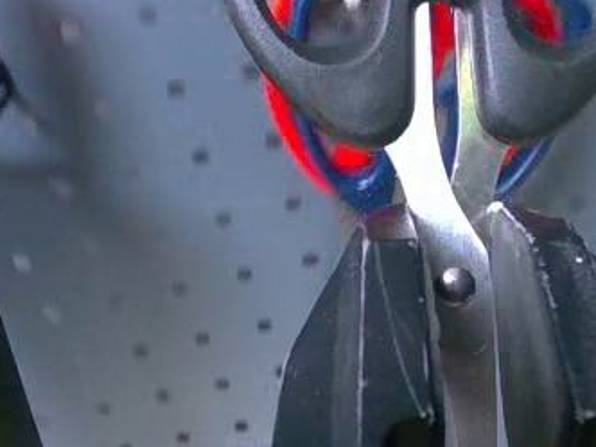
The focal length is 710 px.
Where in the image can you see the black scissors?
(433, 78)

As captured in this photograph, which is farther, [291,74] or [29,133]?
[29,133]

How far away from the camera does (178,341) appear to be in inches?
11.01

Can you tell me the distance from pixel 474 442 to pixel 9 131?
0.187 meters

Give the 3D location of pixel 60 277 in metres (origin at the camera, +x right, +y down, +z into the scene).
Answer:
(-0.083, 0.019, 0.265)

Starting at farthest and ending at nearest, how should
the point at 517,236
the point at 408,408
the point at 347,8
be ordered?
the point at 347,8 → the point at 517,236 → the point at 408,408

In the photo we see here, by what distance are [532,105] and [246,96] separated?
14.1cm

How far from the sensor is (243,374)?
0.287 metres

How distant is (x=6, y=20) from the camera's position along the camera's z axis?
8.45 inches

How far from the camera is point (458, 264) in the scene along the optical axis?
0.097m

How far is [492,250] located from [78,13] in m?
0.160

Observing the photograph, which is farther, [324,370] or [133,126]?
[133,126]

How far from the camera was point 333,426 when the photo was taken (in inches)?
2.56

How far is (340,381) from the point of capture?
69 mm

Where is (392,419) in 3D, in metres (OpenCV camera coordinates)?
(0.008, 0.017, 0.063)

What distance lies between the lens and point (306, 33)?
0.637 feet

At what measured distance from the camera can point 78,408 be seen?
30.3cm
